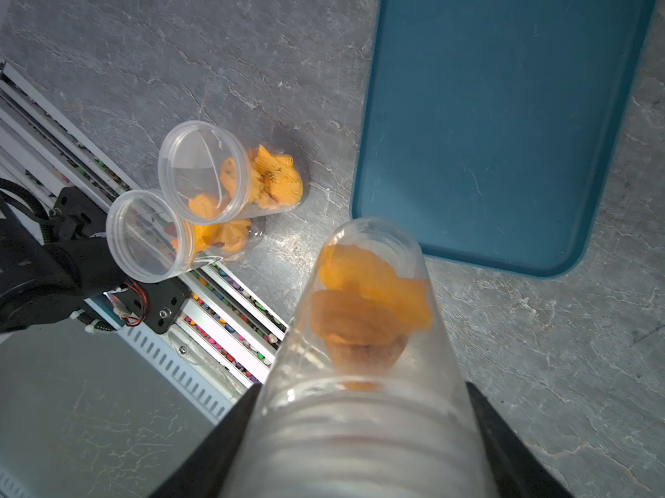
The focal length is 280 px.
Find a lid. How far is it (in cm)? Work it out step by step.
Position in the image: (201, 149)
Opposite edges: (158, 168), (249, 178)
Apparent span = √((249 - 158)² + (178 - 168)²) = 92 px
True span ≈ 6.5 cm
Depth = focal length · true span / apparent span = 280 · 6.5 / 92 = 19.8 cm
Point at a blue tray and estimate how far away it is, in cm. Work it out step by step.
Position in the image: (501, 80)
Opposite edges: (366, 103), (614, 140)
Apparent span = √((614 - 366)² + (140 - 103)²) = 251 px
True span ≈ 22.4 cm
Depth = focal length · true span / apparent span = 280 · 22.4 / 251 = 25.0 cm
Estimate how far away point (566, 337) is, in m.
0.282
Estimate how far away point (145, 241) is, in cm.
20.3
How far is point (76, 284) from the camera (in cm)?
27.8
